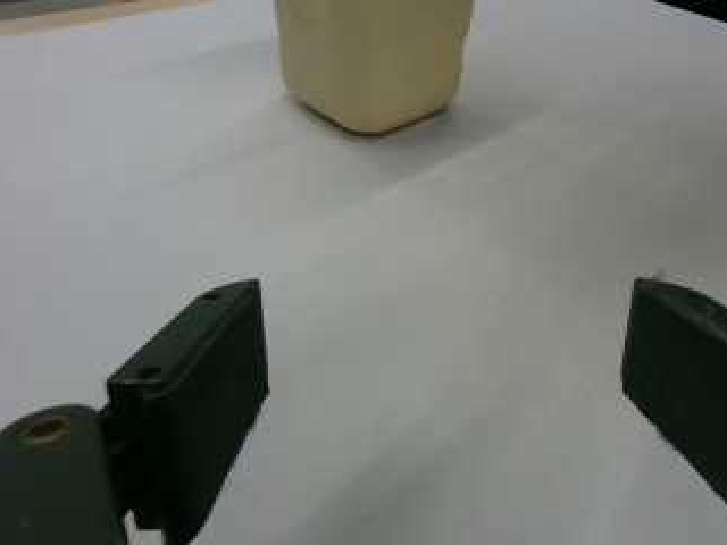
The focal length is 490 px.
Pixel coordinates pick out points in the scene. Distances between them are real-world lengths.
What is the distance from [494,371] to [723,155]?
0.732ft

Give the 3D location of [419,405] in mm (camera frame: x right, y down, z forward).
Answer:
(18, 42, 156)

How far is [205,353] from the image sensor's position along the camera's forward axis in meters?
0.08

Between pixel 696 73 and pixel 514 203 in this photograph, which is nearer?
pixel 514 203

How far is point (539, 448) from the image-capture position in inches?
5.72

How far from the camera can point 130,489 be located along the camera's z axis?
0.222 feet

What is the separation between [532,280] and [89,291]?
0.551 feet

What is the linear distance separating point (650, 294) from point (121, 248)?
190 millimetres

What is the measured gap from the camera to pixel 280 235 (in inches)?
8.34

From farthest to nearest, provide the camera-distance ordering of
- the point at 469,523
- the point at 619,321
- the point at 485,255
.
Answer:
the point at 485,255
the point at 619,321
the point at 469,523

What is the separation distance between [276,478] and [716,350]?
0.11 meters

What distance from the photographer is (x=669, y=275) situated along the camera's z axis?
0.653ft

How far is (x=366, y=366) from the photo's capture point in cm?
16.5

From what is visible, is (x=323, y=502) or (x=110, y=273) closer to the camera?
(x=323, y=502)

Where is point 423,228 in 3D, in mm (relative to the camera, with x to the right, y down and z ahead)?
(27, -20, 217)

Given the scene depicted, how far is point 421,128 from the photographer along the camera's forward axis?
0.913 feet

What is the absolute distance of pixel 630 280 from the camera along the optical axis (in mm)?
196

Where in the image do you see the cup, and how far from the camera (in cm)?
(373, 62), 23.0 cm
